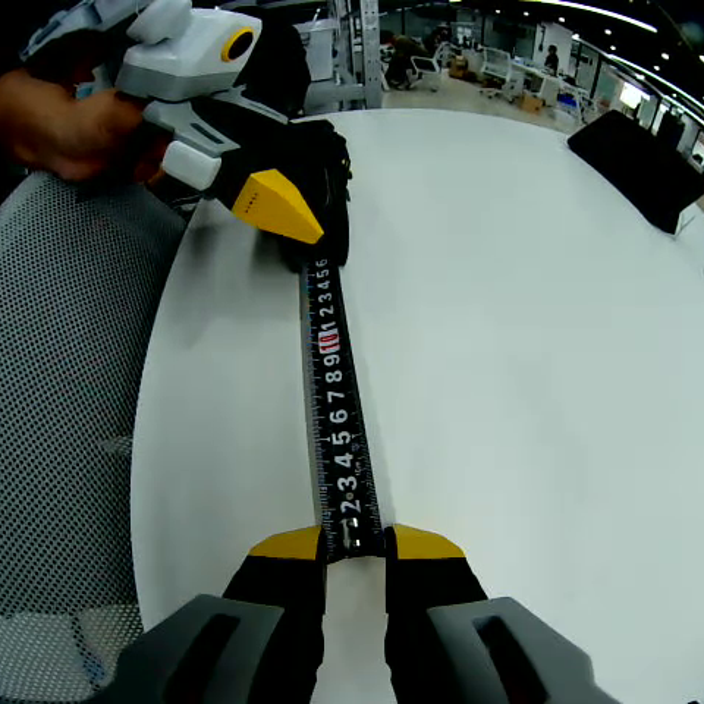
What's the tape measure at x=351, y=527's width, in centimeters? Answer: 2.2 cm.
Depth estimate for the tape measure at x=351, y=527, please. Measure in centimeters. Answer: 10.6 cm.
